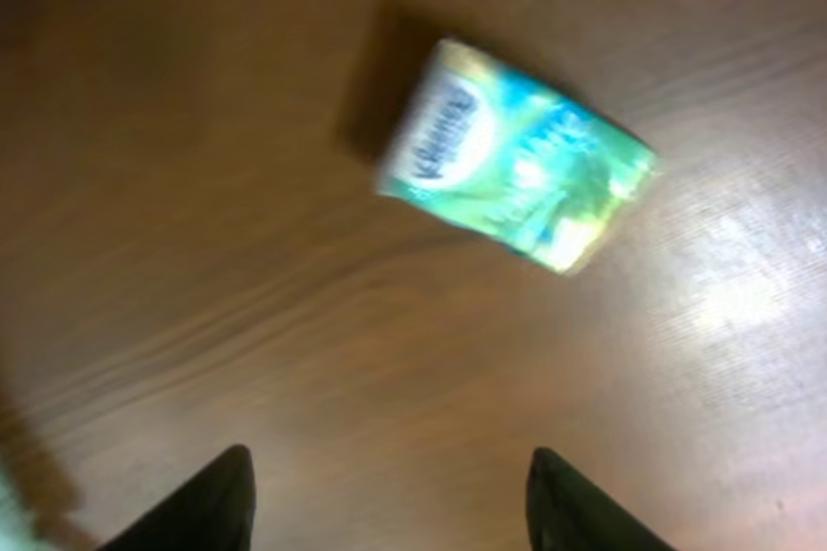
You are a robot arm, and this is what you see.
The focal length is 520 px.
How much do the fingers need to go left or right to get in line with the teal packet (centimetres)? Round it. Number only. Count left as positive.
-4
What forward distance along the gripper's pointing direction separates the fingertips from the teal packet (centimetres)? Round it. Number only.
9
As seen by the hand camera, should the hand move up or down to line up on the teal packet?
up
